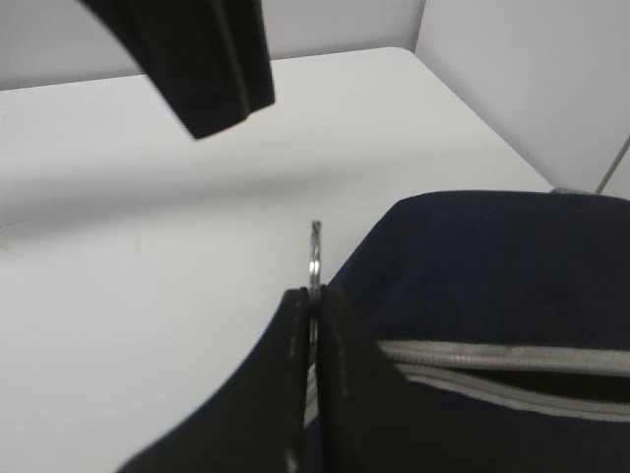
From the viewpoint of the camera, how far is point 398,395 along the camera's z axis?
74 millimetres

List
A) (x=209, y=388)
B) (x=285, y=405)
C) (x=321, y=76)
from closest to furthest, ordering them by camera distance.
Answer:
(x=285, y=405), (x=209, y=388), (x=321, y=76)

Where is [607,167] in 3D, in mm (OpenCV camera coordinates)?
(279, -50, 468)

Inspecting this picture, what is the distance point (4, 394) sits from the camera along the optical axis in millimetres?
347

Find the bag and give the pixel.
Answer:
(492, 266)

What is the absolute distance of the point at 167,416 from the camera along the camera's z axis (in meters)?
0.337

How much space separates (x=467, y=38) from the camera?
2.150ft

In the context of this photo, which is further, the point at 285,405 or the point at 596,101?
the point at 596,101

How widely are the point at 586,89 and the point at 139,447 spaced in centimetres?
49.7

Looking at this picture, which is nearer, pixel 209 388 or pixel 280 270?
pixel 209 388

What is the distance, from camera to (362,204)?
50.9 cm

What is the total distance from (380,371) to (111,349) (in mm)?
348

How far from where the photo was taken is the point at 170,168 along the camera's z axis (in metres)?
0.549

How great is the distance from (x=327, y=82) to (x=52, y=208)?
0.406m

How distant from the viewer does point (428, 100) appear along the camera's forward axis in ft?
2.229

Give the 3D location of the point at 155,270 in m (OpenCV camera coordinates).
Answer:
(-0.145, 0.046, 0.435)

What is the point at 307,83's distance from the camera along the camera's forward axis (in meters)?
0.711
